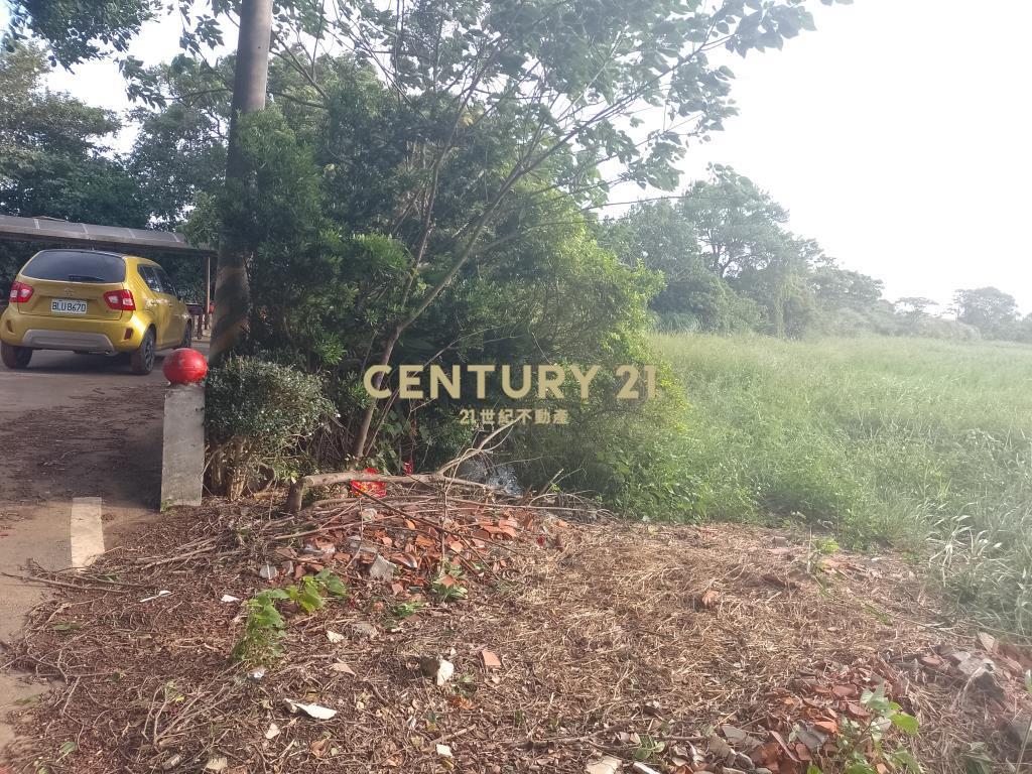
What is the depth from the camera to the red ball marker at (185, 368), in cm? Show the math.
Edges: (162, 366), (208, 366)
Actual size across the view ≈ 27.5 cm
Size in pixels = 208 - 162 = 46 px
Focal length ≈ 680 px
Depth = focal length * actual size / size in pixels = 680 * 27.5 / 46 = 406.5 cm
